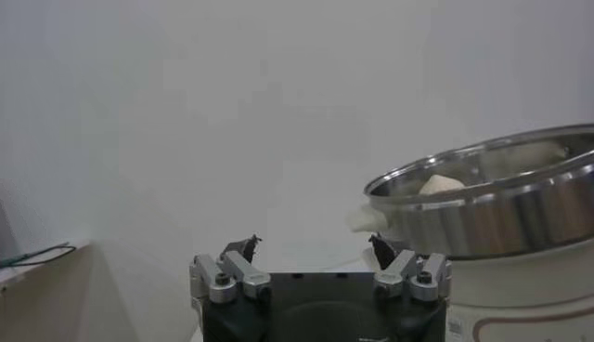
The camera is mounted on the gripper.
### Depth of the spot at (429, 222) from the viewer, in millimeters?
317 millimeters

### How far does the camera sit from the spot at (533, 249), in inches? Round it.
11 inches

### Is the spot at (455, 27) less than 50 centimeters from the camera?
no

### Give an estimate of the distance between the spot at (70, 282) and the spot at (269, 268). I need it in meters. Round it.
0.47 meters

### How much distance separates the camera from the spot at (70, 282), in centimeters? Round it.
71 centimeters

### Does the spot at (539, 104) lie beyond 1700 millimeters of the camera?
no

